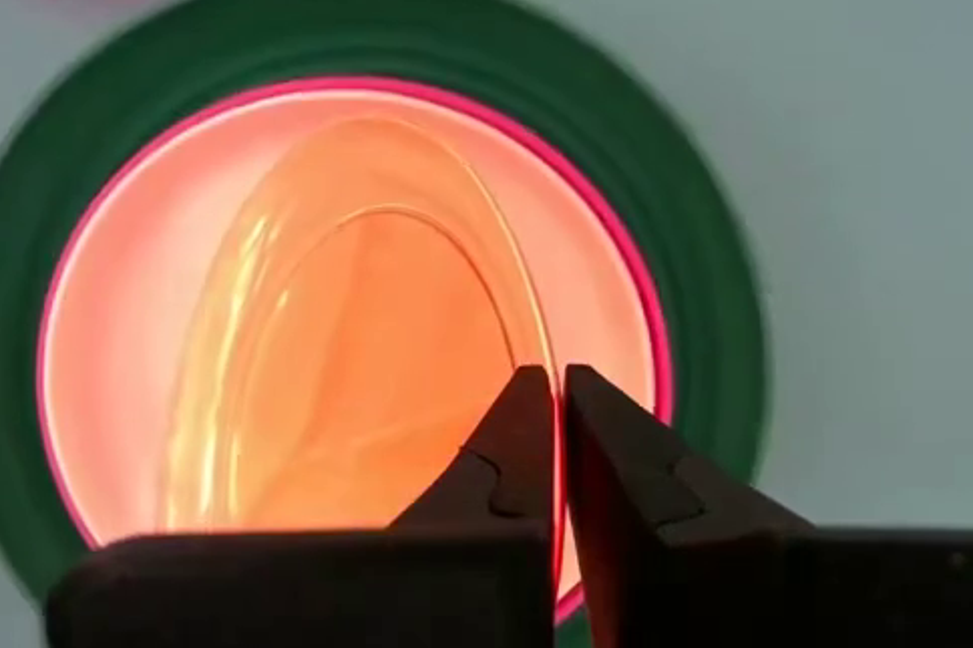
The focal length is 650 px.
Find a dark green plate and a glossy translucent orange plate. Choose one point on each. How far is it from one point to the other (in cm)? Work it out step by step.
Dark green plate: pixel (326, 21), depth ≈ 19.4 cm
Glossy translucent orange plate: pixel (403, 345), depth ≈ 19.7 cm
Gap across the image ≈ 10.0 cm
Depth gap = 19.7 - 19.4 = 0.3 cm
Distance = √(gap across the image² + depth gap²) = √(10.0² + 0.3²) = 10.0 cm
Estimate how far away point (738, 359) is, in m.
0.209
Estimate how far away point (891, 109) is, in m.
0.225
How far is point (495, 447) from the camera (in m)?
0.075
